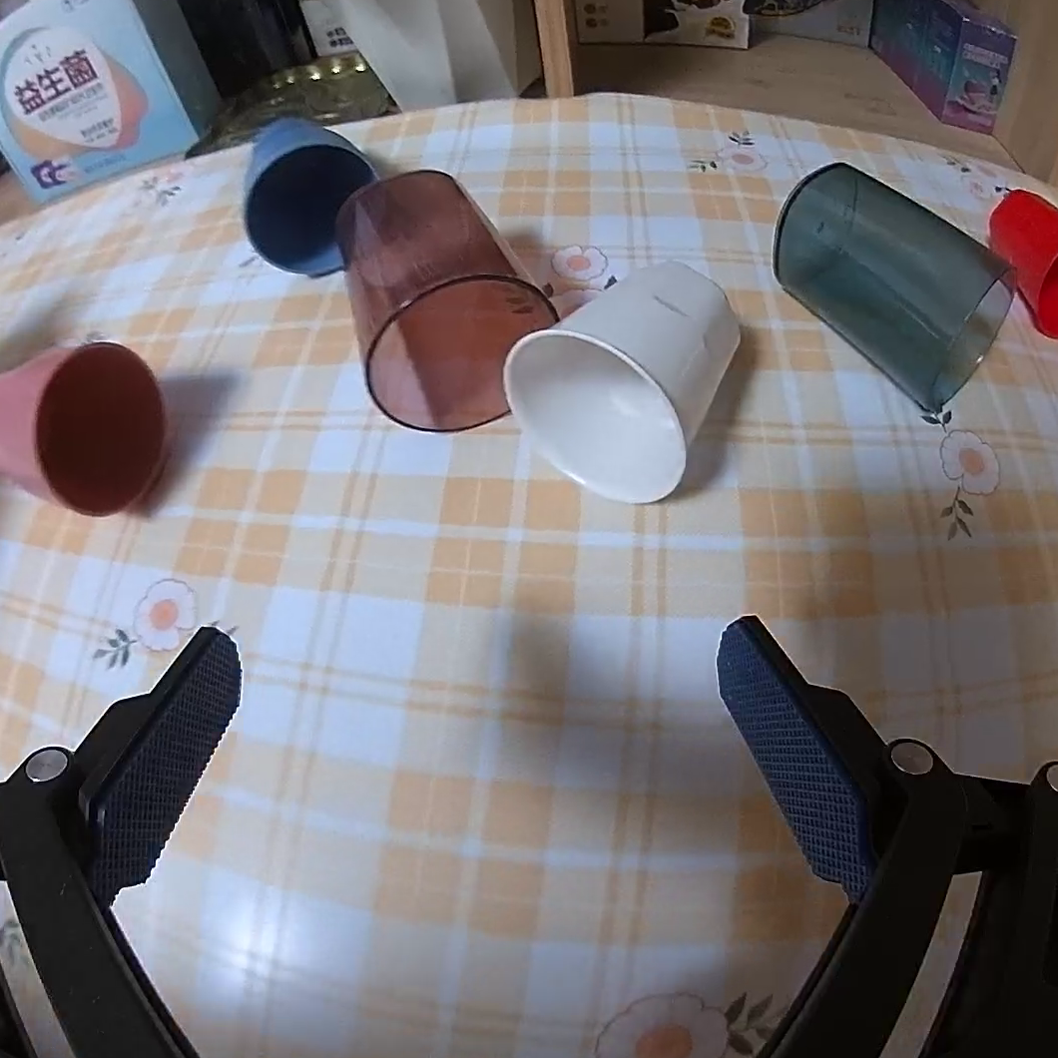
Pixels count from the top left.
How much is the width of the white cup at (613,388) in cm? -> 5.8cm
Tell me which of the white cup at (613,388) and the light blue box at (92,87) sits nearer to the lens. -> The white cup
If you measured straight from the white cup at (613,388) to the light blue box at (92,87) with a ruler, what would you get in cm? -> 60.1cm
